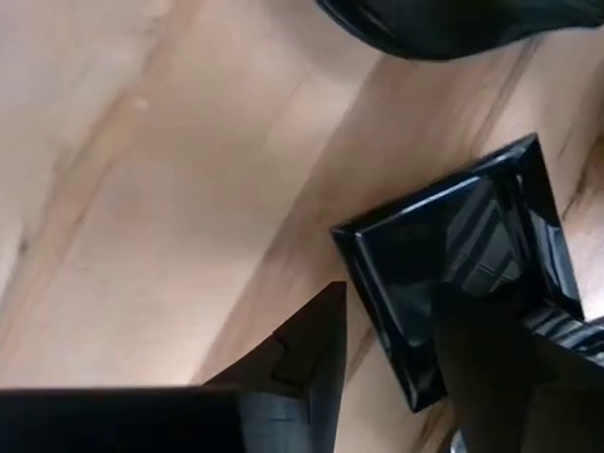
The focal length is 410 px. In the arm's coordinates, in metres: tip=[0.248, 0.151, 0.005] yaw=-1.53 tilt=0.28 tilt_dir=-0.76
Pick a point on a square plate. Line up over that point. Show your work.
Square plate: pixel (462, 252)
Going straight down, the gripper lands at: (393, 295)
Gap right in the picture ≈ 0.020 m
Gap up in the picture ≈ 0.010 m
Picture right, in the arm's axes = (cos(yaw), sin(yaw)) = (cos(-1.53), sin(-1.53)) = (0.041, -0.999)
Picture up, in the arm's axes = (-sin(yaw), cos(yaw)) = (0.999, 0.041)
Move = gap right × picture right + gap up × picture up = 0.020 × (0.041, -0.999) + 0.010 × (0.999, 0.041) = (0.011, -0.020) m
Target = tip + move = (0.248, 0.151) + (0.011, -0.020) = (0.259, 0.131) m
Distance to move = √(0.011² + (-0.020)²) = 0.023 m
Lined up before the move (within 0.02 m)? 0.023 ≥ 0.02, so no
